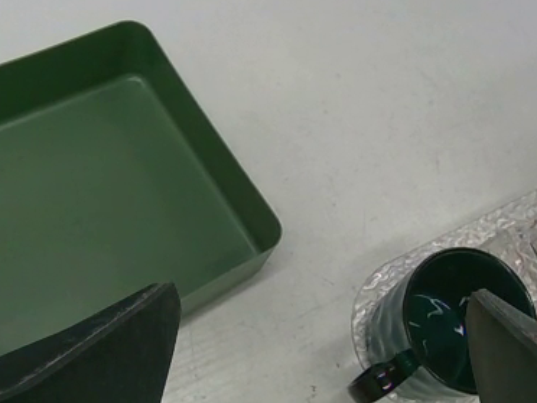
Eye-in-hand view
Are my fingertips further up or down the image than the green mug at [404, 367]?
up
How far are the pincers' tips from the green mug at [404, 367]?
about 0.191 m
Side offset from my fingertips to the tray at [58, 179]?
0.187 m to the left
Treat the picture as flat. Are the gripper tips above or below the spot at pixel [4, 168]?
below
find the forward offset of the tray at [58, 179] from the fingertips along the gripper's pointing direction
about 0.186 m
